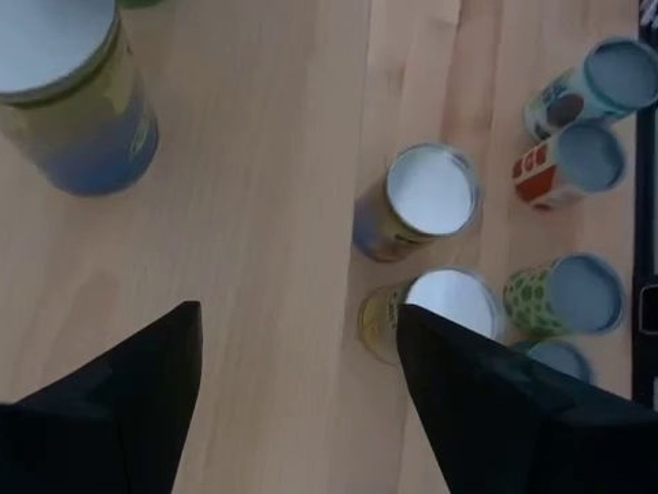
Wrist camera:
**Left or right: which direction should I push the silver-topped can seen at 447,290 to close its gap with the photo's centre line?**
left

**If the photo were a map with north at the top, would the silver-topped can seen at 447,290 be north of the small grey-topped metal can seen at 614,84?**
no

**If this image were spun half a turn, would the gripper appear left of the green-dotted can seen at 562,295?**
no

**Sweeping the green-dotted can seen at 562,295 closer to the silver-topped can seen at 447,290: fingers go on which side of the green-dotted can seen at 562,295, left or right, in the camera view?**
right

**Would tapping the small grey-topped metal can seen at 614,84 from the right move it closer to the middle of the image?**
yes

